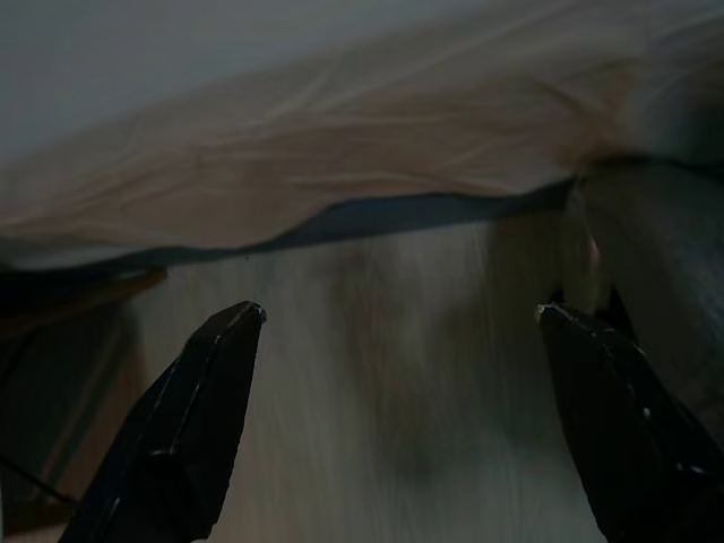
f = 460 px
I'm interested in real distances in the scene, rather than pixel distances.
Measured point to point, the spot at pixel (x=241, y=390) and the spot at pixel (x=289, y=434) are 0.642 metres apart.
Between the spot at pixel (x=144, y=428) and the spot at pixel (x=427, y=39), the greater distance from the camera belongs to the spot at pixel (x=427, y=39).
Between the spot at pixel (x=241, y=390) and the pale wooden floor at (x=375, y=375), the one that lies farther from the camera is the pale wooden floor at (x=375, y=375).
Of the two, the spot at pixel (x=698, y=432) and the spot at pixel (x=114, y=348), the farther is the spot at pixel (x=114, y=348).
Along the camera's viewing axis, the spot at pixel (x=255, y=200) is 0.343 metres out.
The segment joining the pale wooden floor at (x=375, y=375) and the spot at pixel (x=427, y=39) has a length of 0.501 metres.
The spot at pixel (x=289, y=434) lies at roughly 0.691 metres from the camera.
